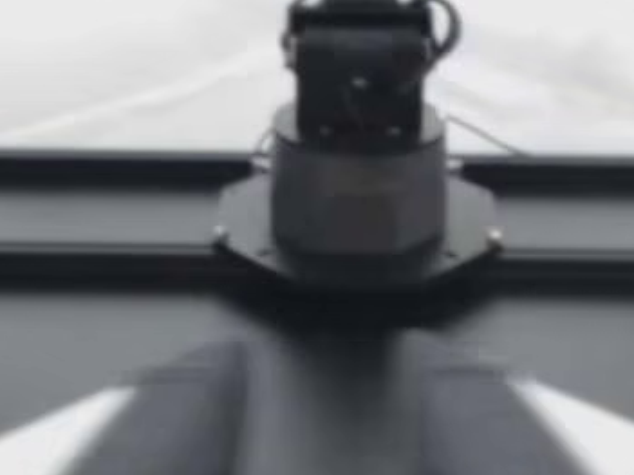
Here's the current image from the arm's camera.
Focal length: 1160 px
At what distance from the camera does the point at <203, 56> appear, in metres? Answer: 1.09 metres.
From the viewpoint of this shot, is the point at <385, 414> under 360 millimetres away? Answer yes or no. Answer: No.
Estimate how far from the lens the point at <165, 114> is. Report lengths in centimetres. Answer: 110 centimetres.
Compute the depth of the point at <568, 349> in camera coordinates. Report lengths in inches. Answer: 27 inches.
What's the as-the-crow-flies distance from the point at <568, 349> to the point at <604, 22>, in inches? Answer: 18 inches.
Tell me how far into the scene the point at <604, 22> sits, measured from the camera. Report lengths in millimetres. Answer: 1044 millimetres.
